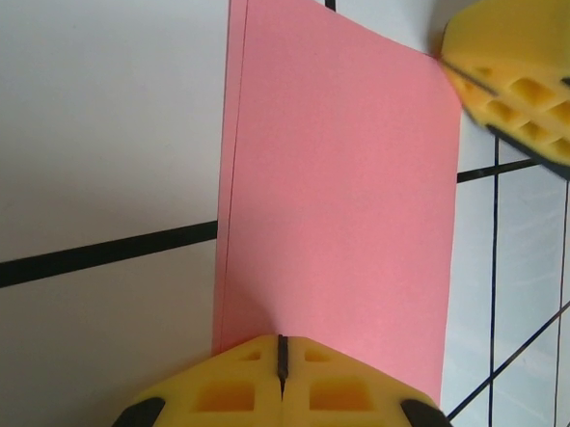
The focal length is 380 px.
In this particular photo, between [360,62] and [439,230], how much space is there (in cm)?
7.0

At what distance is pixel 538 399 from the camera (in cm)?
23.3

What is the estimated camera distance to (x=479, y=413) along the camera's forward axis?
0.180 meters

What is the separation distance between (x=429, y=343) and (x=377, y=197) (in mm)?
67

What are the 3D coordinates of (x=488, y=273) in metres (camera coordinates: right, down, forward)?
(0.091, 0.027, 0.172)

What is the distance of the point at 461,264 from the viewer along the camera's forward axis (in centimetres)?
15.5

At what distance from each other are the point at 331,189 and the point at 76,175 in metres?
0.062

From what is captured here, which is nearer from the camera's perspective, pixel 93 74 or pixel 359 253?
pixel 93 74

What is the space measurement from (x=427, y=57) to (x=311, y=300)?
3.49 inches

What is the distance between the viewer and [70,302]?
66mm

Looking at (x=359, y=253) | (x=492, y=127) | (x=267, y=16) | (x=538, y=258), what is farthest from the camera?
(x=538, y=258)

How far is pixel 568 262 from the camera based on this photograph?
0.247 meters

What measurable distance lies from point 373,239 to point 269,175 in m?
0.044

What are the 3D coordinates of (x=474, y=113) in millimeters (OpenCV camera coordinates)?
(69, -37, 140)

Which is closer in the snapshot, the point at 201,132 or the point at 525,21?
the point at 201,132

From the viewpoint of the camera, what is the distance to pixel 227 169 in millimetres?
83

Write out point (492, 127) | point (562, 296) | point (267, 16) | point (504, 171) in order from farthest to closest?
point (562, 296) → point (504, 171) → point (492, 127) → point (267, 16)

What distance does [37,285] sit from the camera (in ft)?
0.204

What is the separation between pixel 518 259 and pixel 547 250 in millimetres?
43

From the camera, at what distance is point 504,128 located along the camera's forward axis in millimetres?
135

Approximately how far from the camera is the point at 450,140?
141mm

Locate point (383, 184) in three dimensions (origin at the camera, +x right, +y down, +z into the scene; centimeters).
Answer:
(3.0, -0.9, 11.8)

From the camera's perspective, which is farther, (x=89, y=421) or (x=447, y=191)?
(x=447, y=191)
